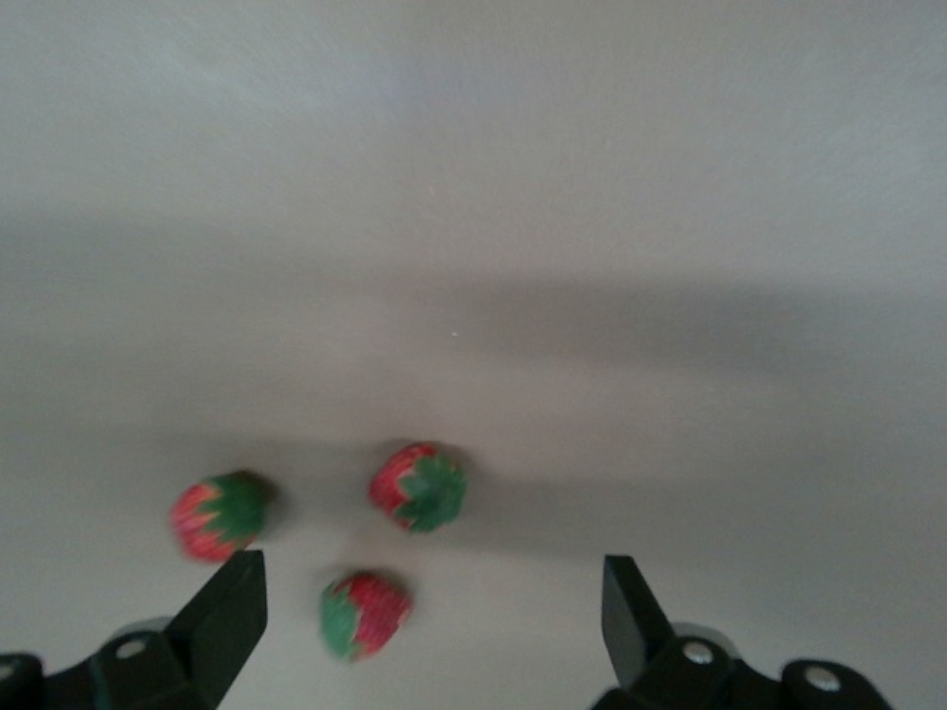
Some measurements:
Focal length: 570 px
the strawberry @ [419, 487] less than 2 centimeters from the end effector fingertips
Answer: no
